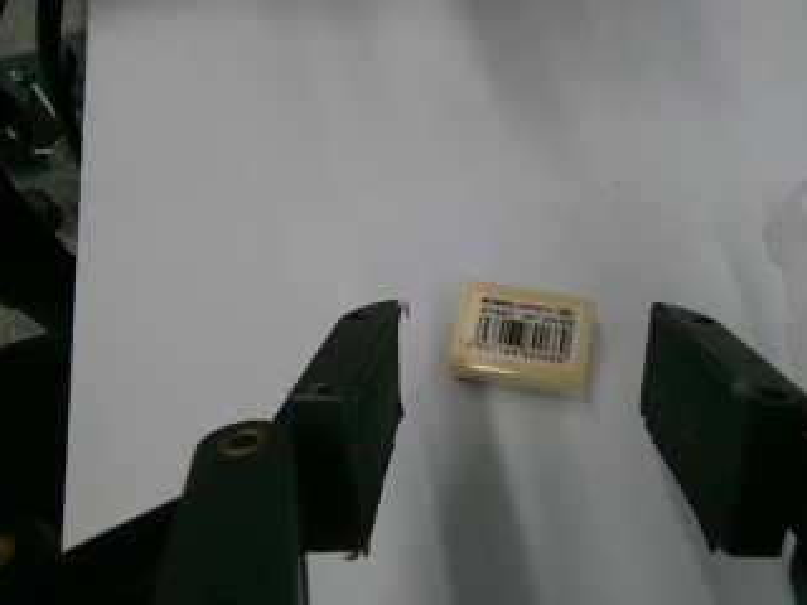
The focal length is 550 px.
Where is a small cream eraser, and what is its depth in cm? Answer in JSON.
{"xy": [523, 328], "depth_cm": 13.1}
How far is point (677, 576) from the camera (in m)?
0.120
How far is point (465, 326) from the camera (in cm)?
13.2
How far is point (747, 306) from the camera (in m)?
0.143
